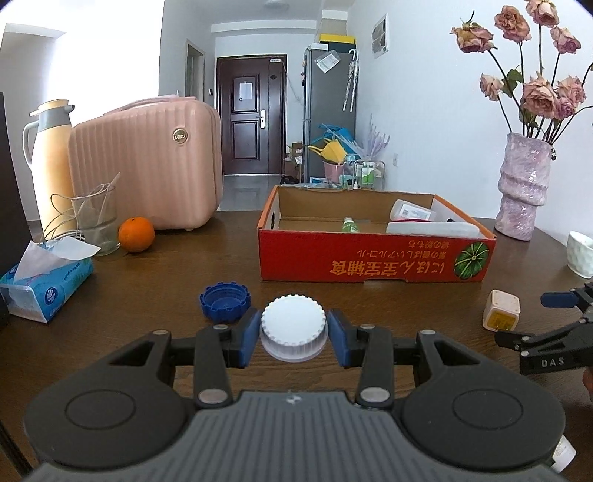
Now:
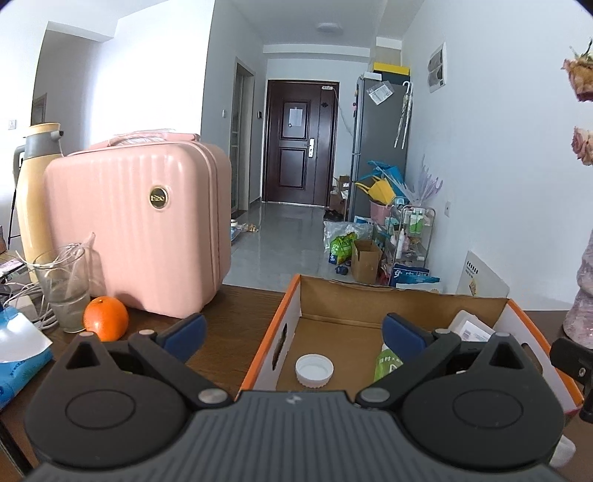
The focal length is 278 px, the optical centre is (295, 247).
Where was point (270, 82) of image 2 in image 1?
[219, 59]
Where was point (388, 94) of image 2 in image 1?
[335, 62]
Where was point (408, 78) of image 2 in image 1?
[353, 46]
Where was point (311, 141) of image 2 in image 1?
[262, 112]
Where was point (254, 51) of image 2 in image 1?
[203, 32]
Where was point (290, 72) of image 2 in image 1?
[238, 49]
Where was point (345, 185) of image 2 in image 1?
[299, 151]
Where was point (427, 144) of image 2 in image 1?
[373, 105]
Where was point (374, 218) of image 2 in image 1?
[329, 177]
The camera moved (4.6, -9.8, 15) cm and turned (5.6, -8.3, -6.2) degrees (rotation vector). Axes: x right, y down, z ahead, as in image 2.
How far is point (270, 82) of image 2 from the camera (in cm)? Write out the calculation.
Same point in image 1: (219, 59)
Lens distortion: too large to triangulate
Depth ≈ 393.8 cm
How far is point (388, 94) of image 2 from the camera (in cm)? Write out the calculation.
Same point in image 1: (335, 62)
Lens distortion: too large to triangulate
Depth ≈ 233.5 cm
